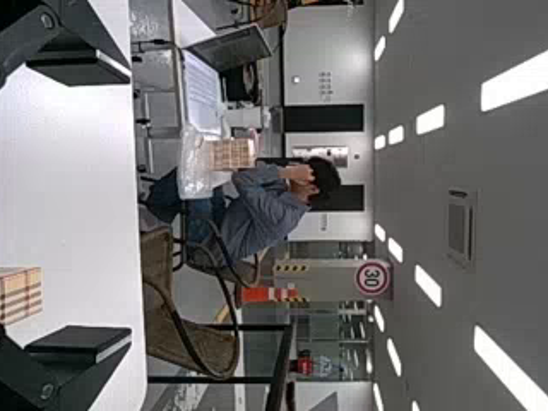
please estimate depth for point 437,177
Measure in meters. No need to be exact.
Roughly 4.9 m from the viewpoint.
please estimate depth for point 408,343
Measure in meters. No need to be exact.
Roughly 6.5 m from the viewpoint.
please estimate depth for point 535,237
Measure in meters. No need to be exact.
Roughly 2.6 m from the viewpoint.
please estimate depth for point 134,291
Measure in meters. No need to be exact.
Roughly 0.6 m from the viewpoint.
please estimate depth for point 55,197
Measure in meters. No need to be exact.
Roughly 0.4 m from the viewpoint.
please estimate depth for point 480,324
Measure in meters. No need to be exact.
Roughly 3.6 m from the viewpoint.
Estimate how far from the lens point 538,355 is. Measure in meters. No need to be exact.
It's about 2.6 m away.
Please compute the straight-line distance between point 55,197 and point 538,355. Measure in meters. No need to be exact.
It's about 3.2 m.
